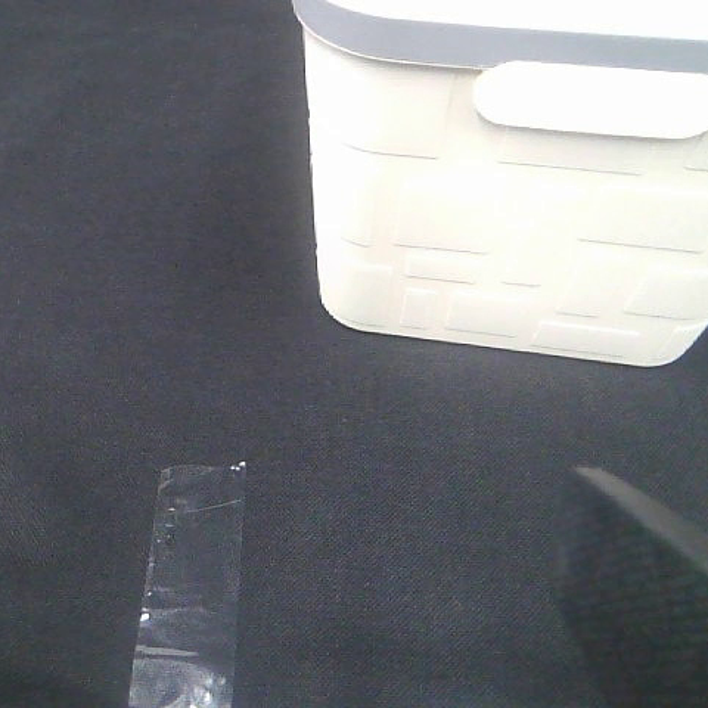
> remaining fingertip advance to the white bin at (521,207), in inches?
about 8.5 in
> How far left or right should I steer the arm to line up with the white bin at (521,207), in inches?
right by 4.5 in
